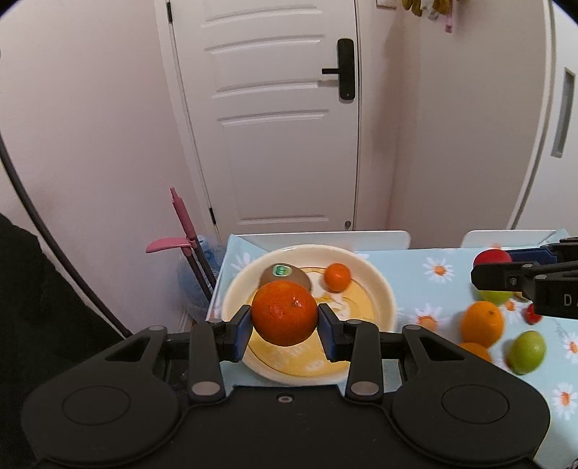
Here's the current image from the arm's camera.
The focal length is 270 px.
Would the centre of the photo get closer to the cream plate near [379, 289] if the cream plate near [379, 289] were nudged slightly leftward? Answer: Yes
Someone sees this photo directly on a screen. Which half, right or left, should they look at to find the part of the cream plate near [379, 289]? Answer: Right
